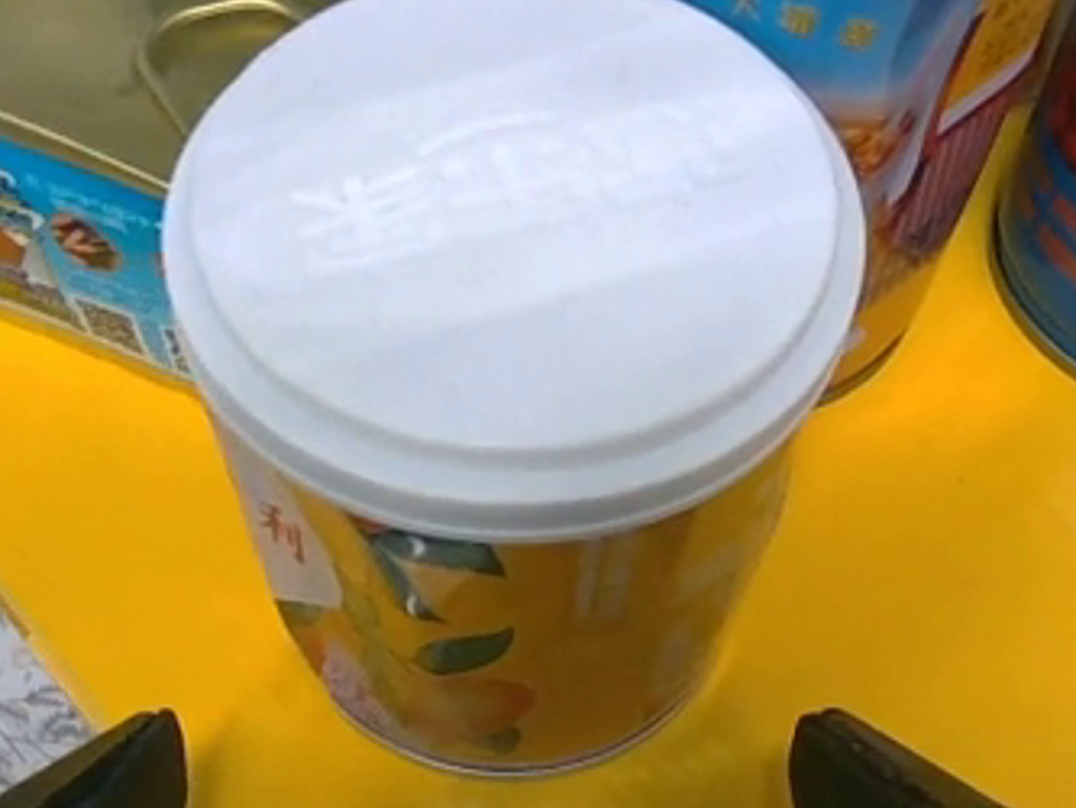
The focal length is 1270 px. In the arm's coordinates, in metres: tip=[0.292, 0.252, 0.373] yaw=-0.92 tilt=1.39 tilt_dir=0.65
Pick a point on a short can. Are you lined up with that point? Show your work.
Short can: at (518, 237)
Where the gripper would land if lowered straight down: (490, 734)
Gap right in the image ≈ 0.004 m
Gap up in the image ≈ 0.025 m
Image right, in the arm's axes = (cos(yaw), sin(yaw)) = (cos(-0.92), sin(-0.92)) = (0.606, -0.796)
Image up, in the arm's axes = (-sin(yaw), cos(yaw)) = (0.796, 0.606)
Move = gap right · image right + gap up · image up = 0.004 · (0.606, -0.796) + 0.025 · (0.796, 0.606) = (0.022, 0.012) m
New position = tip + move = (0.292, 0.252) + (0.022, 0.012) = (0.314, 0.264) m
Distance to move = √(0.022² + 0.012²) = 0.025 m
Lined up (within 0.02 m)? 0.025 ≥ 0.02, so no
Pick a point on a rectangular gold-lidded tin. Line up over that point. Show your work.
Rectangular gold-lidded tin: at (8, 11)
Where the gripper would land if lowered straight down: (490, 734)
Gap right in the image ≈ -0.064 m
Gap up in the image ≈ 0.090 m
Image right, in the arm's axes = (cos(yaw), sin(yaw)) = (cos(-0.92), sin(-0.92)) = (0.606, -0.796)
Image up, in the arm's axes = (-sin(yaw), cos(yaw)) = (0.796, 0.606)
Move = gap right · image right + gap up · image up = -0.064 · (0.606, -0.796) + 0.090 · (0.796, 0.606) = (0.033, 0.105) m
New position = tip + move = (0.292, 0.252) + (0.033, 0.105) = (0.325, 0.357) m
Distance to move = √(0.033² + 0.105²) = 0.110 m
Lined up to begin with (within 0.02 m)? 0.110 ≥ 0.02, so no
